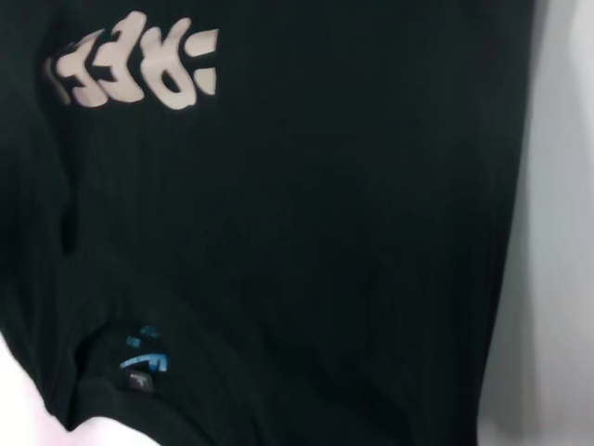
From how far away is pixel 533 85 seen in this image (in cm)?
18.8

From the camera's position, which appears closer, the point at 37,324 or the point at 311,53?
the point at 311,53

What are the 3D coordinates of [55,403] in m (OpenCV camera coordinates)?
(-0.169, 0.123, 0.389)

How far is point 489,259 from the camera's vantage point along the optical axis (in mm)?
201

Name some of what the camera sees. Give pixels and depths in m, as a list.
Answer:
- small blue neck label (149,359): 0.322 m

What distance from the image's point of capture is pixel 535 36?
18.7cm

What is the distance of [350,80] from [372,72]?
0.01 meters

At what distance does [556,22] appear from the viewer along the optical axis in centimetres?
18.2

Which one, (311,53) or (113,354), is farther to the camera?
(113,354)

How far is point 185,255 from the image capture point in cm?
29.6

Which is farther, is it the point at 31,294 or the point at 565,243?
the point at 31,294

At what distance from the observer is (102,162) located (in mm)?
344

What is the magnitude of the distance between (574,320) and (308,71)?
0.14m

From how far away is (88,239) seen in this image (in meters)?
0.36

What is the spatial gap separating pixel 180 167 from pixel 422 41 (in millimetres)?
147

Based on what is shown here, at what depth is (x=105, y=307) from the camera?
13.64 inches

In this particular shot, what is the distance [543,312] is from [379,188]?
0.07 m

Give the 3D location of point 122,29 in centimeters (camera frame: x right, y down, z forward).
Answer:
(-10.0, -10.8, 31.5)
